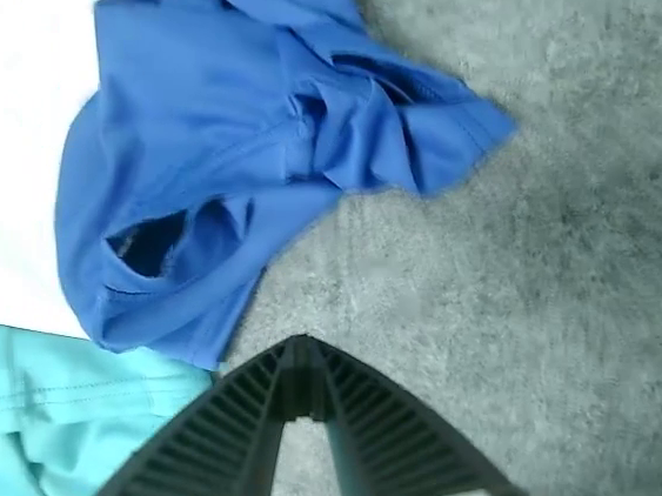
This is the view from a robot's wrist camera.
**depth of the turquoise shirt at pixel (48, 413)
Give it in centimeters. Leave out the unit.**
25.9

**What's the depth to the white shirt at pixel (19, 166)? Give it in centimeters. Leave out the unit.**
26.3

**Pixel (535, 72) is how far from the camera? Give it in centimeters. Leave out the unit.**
22.9

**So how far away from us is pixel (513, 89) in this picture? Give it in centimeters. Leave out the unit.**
23.1

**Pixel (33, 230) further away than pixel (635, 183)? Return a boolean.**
True

